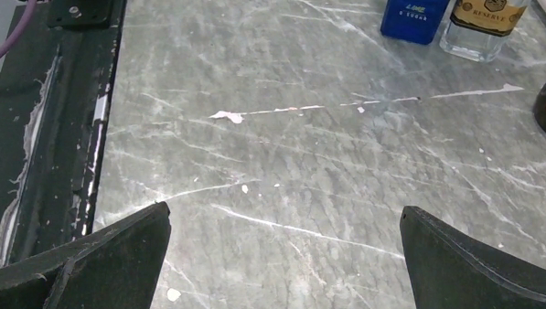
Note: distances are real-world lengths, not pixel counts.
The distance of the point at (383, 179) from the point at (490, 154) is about 109 millimetres.
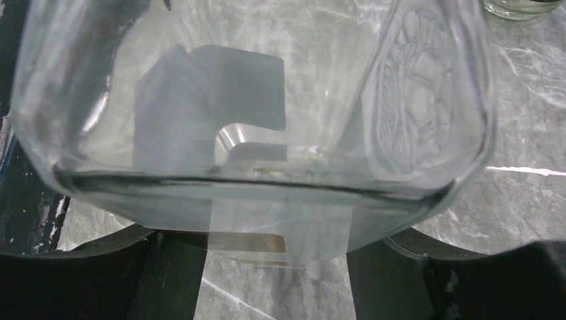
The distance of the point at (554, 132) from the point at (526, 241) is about 94 millimetres.
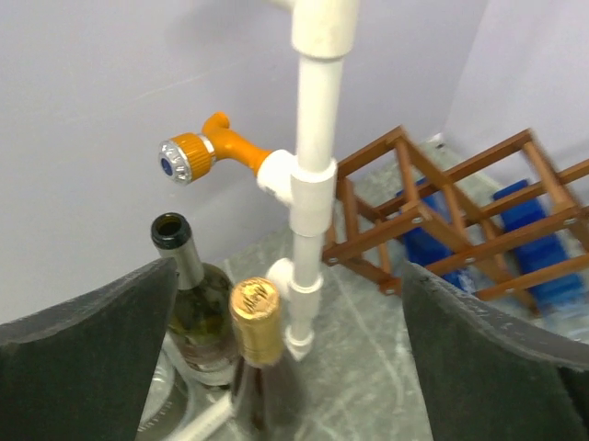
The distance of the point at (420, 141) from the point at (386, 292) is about 430 millimetres.
